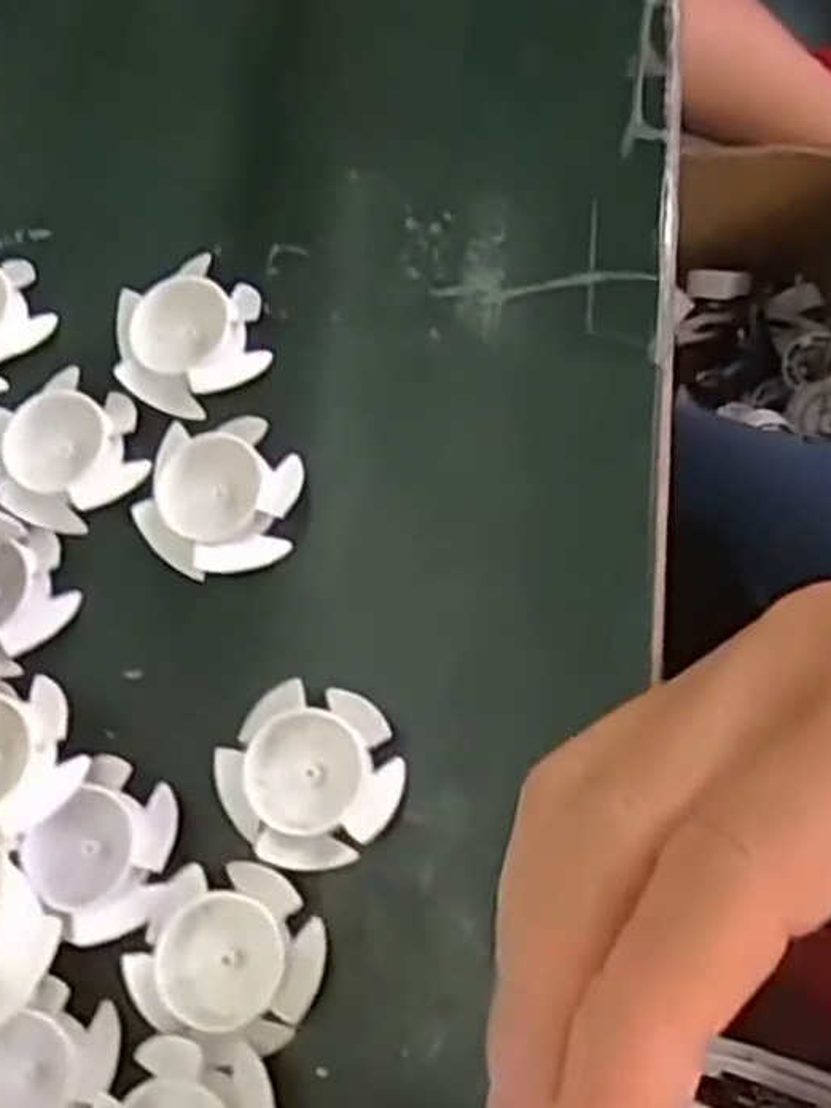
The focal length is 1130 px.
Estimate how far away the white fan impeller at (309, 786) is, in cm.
26.3
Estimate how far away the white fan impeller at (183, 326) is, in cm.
30.0
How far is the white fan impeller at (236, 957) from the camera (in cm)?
25.1
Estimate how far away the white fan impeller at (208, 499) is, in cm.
28.7
